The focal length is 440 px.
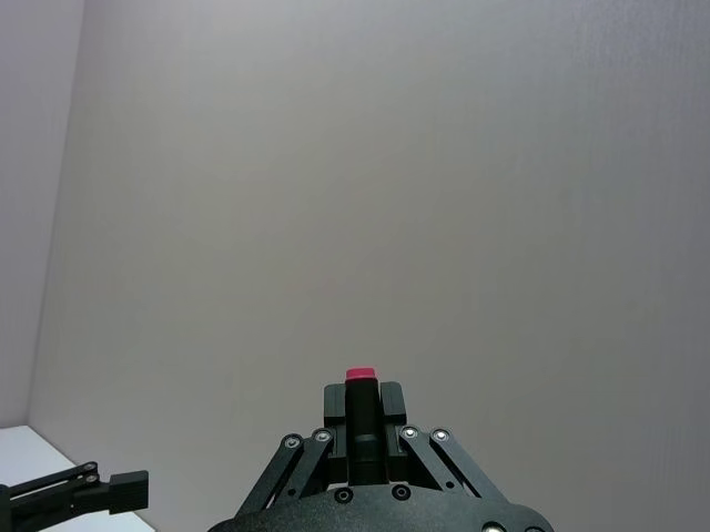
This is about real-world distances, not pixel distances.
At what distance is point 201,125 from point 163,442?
0.373 meters

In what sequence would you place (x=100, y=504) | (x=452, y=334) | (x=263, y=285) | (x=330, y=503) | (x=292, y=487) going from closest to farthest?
1. (x=330, y=503)
2. (x=292, y=487)
3. (x=100, y=504)
4. (x=452, y=334)
5. (x=263, y=285)

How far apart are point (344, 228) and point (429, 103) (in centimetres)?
12.0

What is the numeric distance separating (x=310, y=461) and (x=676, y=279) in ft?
0.724

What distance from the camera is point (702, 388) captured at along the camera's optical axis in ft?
0.734

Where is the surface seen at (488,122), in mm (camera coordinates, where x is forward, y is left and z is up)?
(304, -95, 101)

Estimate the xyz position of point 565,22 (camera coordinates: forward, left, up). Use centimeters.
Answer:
(27.8, -13.7, 15.7)

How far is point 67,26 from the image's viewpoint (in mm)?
727

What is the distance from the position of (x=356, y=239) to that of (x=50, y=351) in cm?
63.4

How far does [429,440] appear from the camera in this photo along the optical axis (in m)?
0.135

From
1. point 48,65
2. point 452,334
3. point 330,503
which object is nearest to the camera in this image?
point 330,503

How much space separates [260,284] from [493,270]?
22.9 centimetres

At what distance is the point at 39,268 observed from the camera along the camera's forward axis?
724 mm

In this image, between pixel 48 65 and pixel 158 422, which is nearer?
pixel 158 422

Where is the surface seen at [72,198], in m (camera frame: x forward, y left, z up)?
(0.713, 0.461, 0.111)

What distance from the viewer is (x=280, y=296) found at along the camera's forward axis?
0.411 meters

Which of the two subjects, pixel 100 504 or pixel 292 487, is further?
pixel 100 504

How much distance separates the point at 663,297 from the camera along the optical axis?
237 millimetres

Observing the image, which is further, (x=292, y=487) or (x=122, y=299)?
(x=122, y=299)

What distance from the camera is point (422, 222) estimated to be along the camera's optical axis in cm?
32.8

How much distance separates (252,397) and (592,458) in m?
0.292

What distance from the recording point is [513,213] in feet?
0.948

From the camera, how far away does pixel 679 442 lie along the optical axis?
22.7 cm
